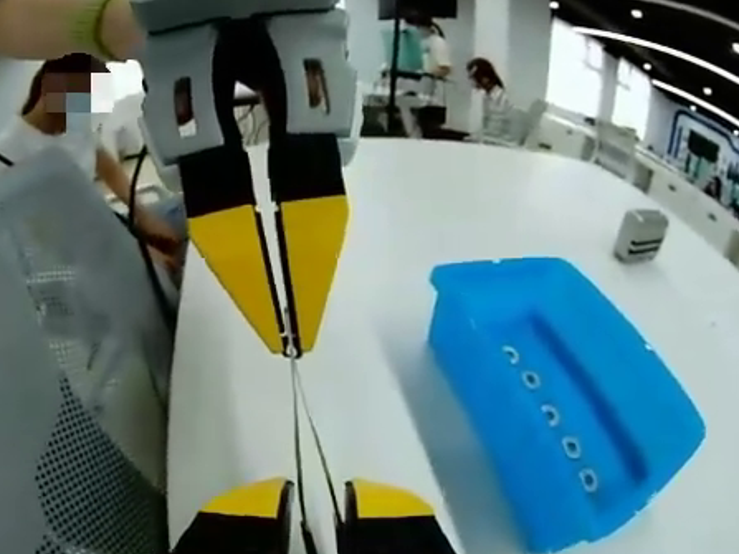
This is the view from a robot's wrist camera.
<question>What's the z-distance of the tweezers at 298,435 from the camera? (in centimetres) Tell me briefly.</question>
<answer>The camera is separated from the tweezers at 298,435 by 15.6 centimetres.</answer>
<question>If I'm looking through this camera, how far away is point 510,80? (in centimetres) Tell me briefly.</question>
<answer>Measured from the camera, point 510,80 is 326.8 centimetres away.</answer>
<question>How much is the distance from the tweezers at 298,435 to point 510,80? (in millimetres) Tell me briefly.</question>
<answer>Between the tweezers at 298,435 and point 510,80, the distance is 4217 millimetres.</answer>
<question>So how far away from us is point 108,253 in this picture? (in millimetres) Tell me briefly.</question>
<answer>The camera is separated from point 108,253 by 190 millimetres.</answer>
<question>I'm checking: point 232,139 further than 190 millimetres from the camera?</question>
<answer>no</answer>
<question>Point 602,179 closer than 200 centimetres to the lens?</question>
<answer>yes</answer>
